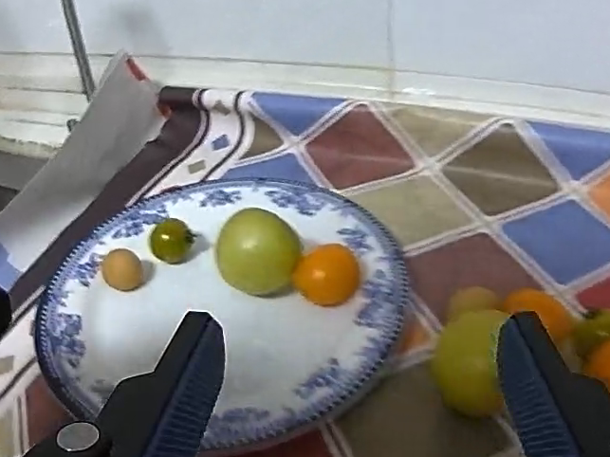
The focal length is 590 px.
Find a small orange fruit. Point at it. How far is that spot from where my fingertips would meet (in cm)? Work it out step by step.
Where the fingertips would meet: pixel (364, 326), depth ≈ 12.9 cm
Small orange fruit: pixel (328, 276), depth ≈ 31.5 cm
Ahead = object depth - fingertip depth = 31.5 - 12.9 = 18.6 cm
Right of the fingertips ≈ -1.8 cm
Down from the fingertips ≈ 2.4 cm
Total distance = sqrt(ahead^2 + right^2 + down^2) = sqrt(18.6^2 + (-1.8)^2 + 2.4^2) = 18.8 cm
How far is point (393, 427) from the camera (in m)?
0.259
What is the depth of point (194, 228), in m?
0.383
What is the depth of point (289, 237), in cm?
32.0
